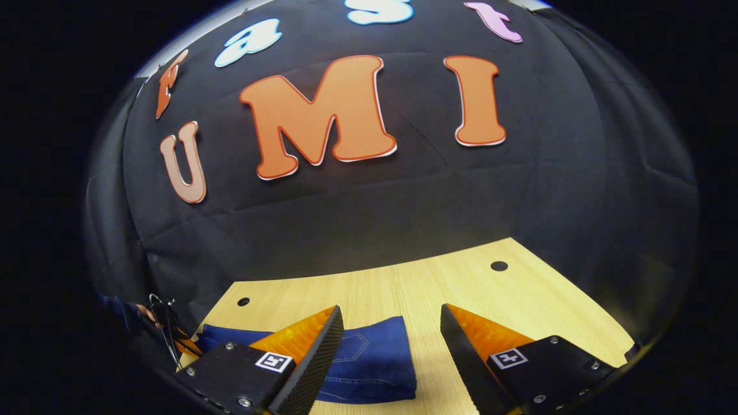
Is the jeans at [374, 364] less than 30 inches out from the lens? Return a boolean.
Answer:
true
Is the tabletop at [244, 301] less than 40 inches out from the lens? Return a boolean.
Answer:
true
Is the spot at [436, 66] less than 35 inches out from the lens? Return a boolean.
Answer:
true
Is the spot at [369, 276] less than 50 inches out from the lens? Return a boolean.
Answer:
true
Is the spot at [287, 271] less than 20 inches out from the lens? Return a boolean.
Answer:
false
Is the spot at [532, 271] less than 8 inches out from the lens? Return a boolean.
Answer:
false
